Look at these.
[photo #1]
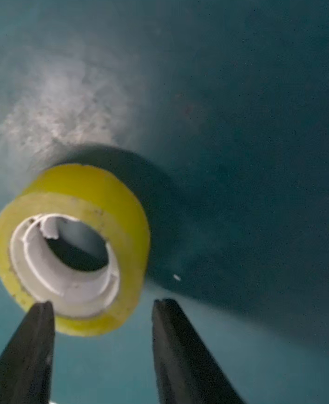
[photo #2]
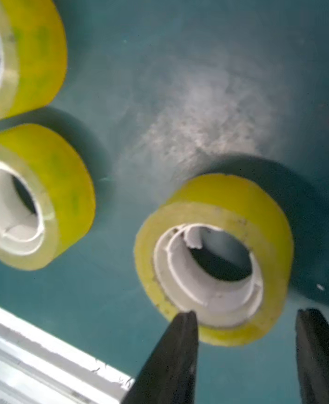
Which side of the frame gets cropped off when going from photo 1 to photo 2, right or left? right
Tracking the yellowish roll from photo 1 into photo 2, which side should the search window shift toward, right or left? right
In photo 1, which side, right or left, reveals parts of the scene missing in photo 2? right
